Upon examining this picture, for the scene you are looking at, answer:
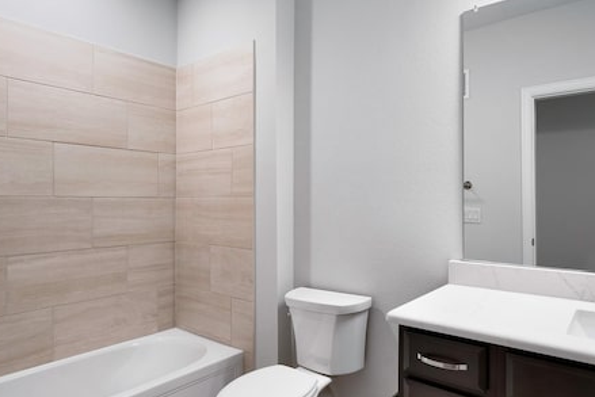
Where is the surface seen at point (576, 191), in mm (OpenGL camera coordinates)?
(1055, 25, -1458)

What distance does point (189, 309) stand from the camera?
2.75 metres

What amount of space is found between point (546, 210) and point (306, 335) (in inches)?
47.9

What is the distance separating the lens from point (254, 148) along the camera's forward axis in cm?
237

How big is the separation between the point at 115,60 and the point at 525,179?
7.79 feet

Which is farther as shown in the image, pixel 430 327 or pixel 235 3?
pixel 235 3

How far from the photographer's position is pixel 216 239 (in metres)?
2.57

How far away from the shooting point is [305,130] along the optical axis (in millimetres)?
2300

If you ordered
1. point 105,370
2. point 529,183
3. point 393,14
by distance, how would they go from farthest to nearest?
point 105,370, point 393,14, point 529,183

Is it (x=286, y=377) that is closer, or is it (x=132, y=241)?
(x=286, y=377)

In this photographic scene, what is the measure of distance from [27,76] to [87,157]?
488mm

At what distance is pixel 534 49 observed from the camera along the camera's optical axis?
1565mm

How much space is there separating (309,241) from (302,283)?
245 mm

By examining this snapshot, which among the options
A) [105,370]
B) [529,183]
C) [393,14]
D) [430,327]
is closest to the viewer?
[430,327]

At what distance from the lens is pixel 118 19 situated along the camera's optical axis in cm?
262

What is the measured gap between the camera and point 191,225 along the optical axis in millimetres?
2741

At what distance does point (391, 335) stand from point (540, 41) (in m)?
1.43

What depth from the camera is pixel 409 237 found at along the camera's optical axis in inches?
73.4

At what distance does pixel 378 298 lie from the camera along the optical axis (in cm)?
198

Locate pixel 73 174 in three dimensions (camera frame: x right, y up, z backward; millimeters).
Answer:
(-1250, 133, -2406)

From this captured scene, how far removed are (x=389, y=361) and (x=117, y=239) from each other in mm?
1758

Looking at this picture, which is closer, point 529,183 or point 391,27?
point 529,183

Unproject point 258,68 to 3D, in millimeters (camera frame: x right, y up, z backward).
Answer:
(-214, 734, -2355)
